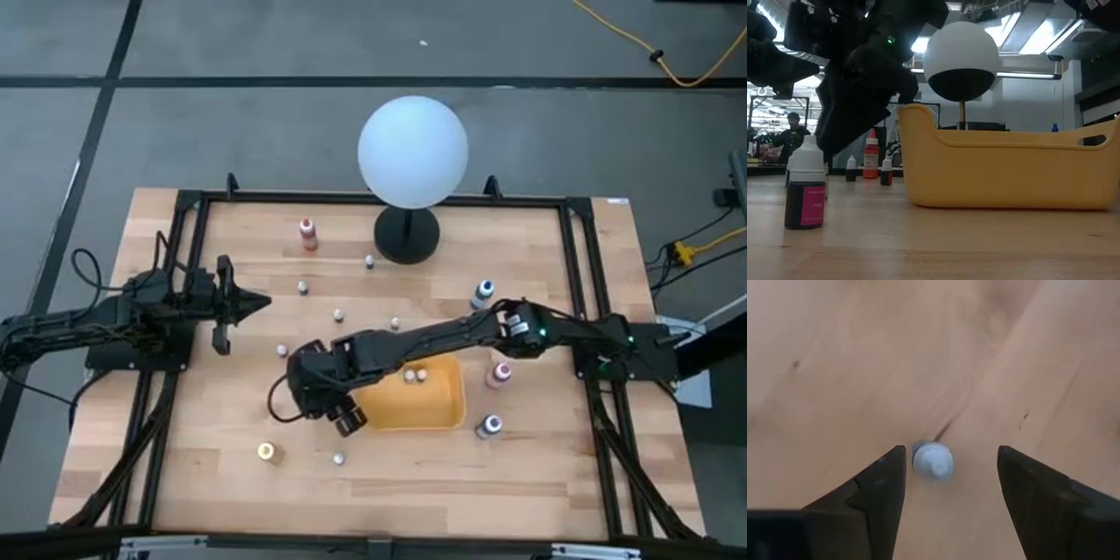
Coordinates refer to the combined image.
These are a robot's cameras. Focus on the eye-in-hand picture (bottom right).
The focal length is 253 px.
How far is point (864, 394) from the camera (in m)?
0.138
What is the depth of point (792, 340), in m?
0.136
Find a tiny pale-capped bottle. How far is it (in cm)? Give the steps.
Position in the image: (932, 460)
Edge pixels: (912, 460), (953, 460)
Apparent size = 953 − 912 = 41 px
True size ≈ 2.0 cm
Distance from the camera = focal length × true size ÷ apparent size = 253 × 2.0 ÷ 41 = 12.3 cm
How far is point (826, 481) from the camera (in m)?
0.133
